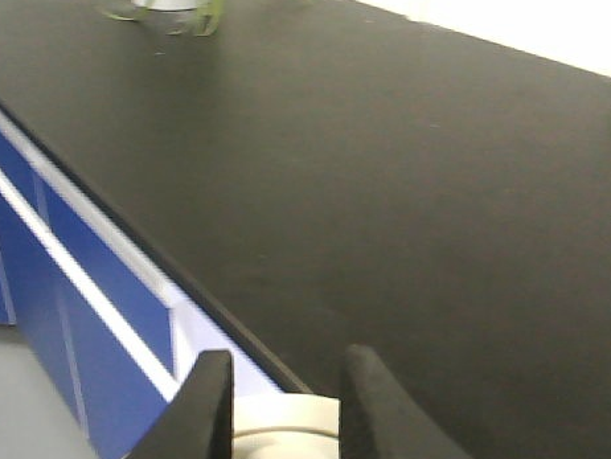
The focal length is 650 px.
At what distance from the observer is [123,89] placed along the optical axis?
87.6 cm

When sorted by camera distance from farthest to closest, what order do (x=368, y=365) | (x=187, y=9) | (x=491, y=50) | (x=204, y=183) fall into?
(x=187, y=9)
(x=491, y=50)
(x=204, y=183)
(x=368, y=365)

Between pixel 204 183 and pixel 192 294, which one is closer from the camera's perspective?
pixel 192 294

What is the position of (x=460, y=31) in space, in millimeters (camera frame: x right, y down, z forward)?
(271, -348, 1164)

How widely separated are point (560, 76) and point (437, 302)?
1.997 feet

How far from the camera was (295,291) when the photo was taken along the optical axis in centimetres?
51.7

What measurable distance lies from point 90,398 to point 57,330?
0.137 metres

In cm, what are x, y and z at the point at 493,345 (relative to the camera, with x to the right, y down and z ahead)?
(13.4, 8.3, 47.4)

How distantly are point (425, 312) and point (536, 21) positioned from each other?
72.5 cm

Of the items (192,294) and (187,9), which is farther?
(187,9)

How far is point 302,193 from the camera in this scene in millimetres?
653

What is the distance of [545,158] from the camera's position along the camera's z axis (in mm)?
742

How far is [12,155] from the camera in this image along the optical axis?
0.994m

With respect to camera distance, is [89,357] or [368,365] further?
[89,357]

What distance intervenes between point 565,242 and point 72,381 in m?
0.945

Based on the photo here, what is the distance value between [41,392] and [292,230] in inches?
43.11

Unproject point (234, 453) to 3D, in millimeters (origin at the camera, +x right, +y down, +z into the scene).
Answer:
(-12, 37, 107)

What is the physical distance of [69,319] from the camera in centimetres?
104.1

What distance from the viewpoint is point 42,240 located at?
100.8 centimetres

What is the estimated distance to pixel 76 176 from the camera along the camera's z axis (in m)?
0.677

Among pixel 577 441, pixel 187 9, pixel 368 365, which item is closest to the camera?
pixel 368 365

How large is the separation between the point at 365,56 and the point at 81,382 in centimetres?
73.4

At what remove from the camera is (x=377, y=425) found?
9.1 centimetres
